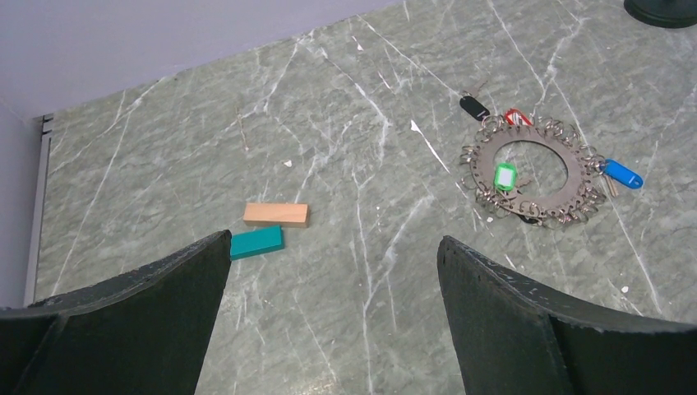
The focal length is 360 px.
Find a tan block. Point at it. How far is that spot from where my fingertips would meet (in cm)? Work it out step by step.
Where the fingertips would meet: pixel (333, 241), depth ≈ 14.9 cm
Tan block: pixel (265, 214), depth ≈ 41.7 cm
Ahead = object depth − fingertip depth = 41.7 − 14.9 = 26.8 cm
Right of the fingertips ≈ -9.1 cm
Down from the fingertips ≈ 0.0 cm
Distance = √(ahead² + right² + down²) = √(26.8² + (-9.1)² + 0.0²) = 28.3 cm
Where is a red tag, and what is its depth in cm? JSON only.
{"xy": [516, 118], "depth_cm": 47.5}
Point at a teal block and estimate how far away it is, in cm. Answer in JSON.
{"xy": [260, 242], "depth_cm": 40.1}
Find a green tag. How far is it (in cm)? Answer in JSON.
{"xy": [506, 173], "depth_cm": 42.6}
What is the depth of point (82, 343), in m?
0.067
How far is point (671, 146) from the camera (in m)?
0.432
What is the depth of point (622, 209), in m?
0.395
